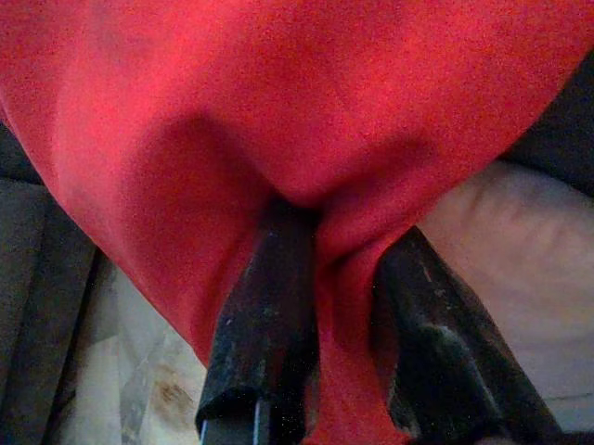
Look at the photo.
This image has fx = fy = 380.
Question: The point at (364, 361) is how far from the camera, in centimetres? Round it. Say it as you would aloud.
Answer: Seven centimetres.

Question: How far back from the lens is the red cloth at (306, 111), in centimetres? Round it. Say it as you would aloud.
Answer: Six centimetres.

Question: How far does the point at (388, 167) lie from the point of view of this shot, in centimetres? Round it. Say it as you would aloud.
Answer: Six centimetres.

Question: The point at (356, 210): more than 10 centimetres from the lens or not? (Y/N)
Answer: N.

Question: Give an estimate of the distance between the point at (297, 241) and the red cloth at (306, 111). (Unit: centimetres) Round it. Say it as you would aloud.
Answer: Two centimetres.

Question: dist the point at (303, 135) to the point at (364, 361), in centimetres? Round it. Say it as you would aloud.
Answer: Five centimetres.

Question: What distance is the point at (170, 418) from the camera at, in centimetres? Round it. Say it as you would aloud.
Answer: Eighty-three centimetres.

Question: What distance separates the point at (303, 135) from the camera, in centimetres? Round it. Say it as you would aloud.
Answer: Six centimetres.

